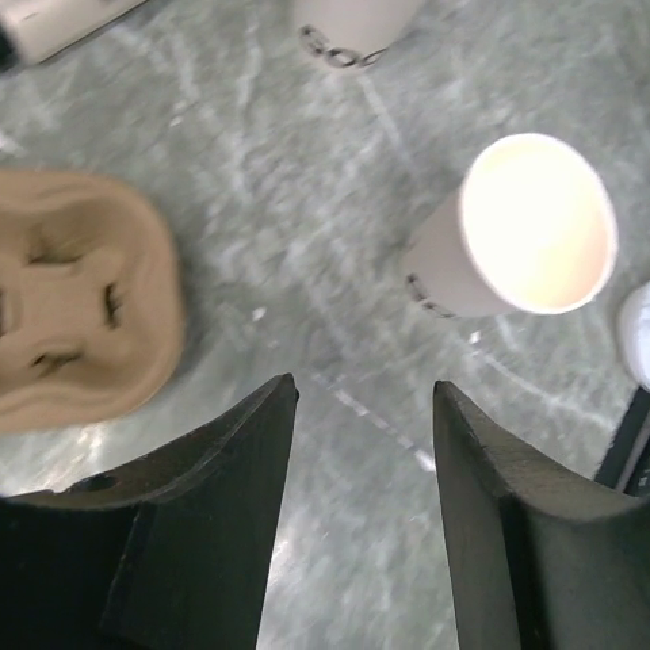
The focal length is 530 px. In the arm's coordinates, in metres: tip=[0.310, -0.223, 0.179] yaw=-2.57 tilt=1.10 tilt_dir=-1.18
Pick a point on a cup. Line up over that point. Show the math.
Cup: at (523, 240)
Going straight down, the gripper lands at: (275, 410)
Error right in the image ≈ 0.137 m
Error up in the image ≈ 0.104 m
Image right, in the arm's axes = (cos(yaw), sin(yaw)) = (cos(-2.57), sin(-2.57)) = (-0.841, -0.541)
Image up, in the arm's axes = (-sin(yaw), cos(yaw)) = (0.541, -0.841)
Move = error right × image right + error up × image up = 0.137 × (-0.841, -0.541) + 0.104 × (0.541, -0.841) = (-0.059, -0.162) m
Target = tip + move = (0.310, -0.223) + (-0.059, -0.162) = (0.251, -0.385) m
Distance to move = √((-0.059)² + (-0.162)²) = 0.172 m
Already lined up (within 0.02 m)? 0.172 ≥ 0.02, so no
